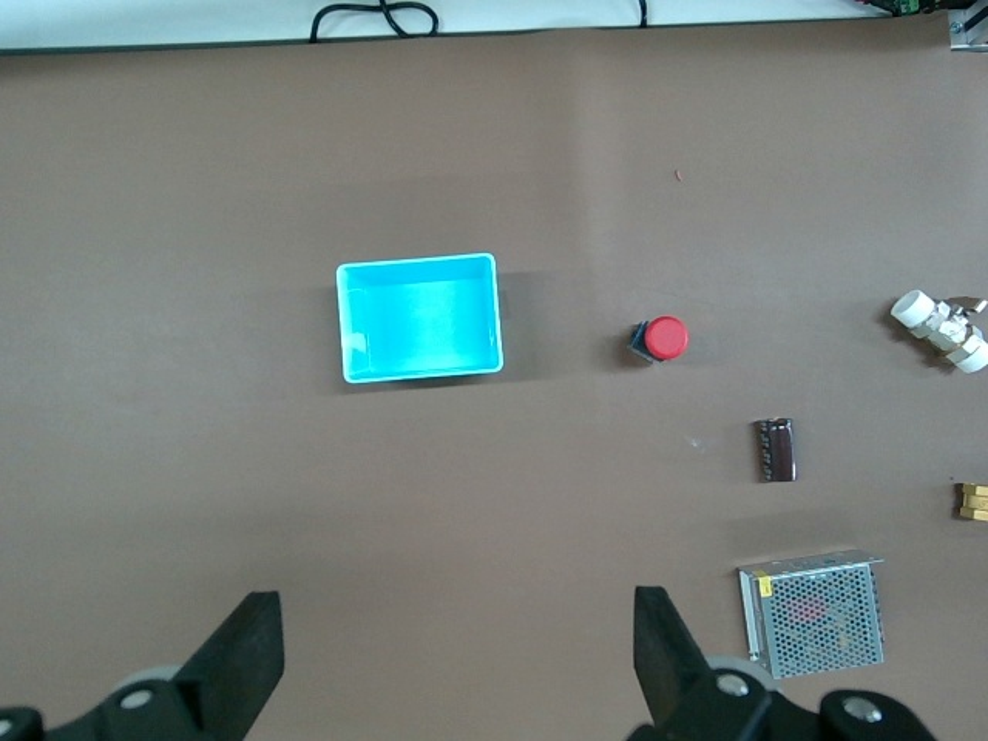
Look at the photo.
I'm the arm. In my wrist camera, how far is the red cap above or below where I'm pointing? (in inches) 2.5 inches up.
Does reaching the red cap mean moving the hand left or right? Right.
distance camera the red cap
(in inches) 21.2 inches.
